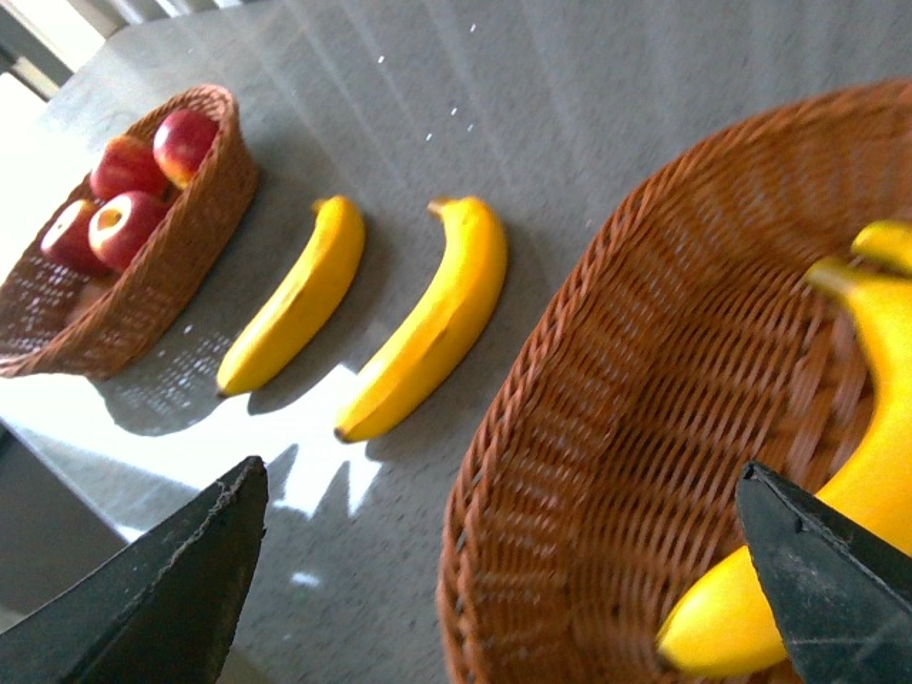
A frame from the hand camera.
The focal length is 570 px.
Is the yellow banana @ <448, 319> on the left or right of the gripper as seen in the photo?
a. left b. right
a. left
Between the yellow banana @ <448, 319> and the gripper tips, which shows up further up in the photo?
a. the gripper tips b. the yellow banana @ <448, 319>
b. the yellow banana @ <448, 319>
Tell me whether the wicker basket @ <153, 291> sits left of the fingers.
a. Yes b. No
a. Yes
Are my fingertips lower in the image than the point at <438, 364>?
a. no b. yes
b. yes
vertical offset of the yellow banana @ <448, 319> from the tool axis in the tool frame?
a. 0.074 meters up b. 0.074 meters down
b. 0.074 meters down
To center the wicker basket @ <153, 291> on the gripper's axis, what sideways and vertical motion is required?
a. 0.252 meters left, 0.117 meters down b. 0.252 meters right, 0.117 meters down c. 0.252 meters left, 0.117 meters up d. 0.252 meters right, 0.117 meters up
a. 0.252 meters left, 0.117 meters down
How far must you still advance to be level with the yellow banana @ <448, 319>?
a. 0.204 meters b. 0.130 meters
a. 0.204 meters
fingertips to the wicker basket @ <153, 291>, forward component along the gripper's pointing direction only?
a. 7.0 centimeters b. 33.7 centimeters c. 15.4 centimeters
b. 33.7 centimeters
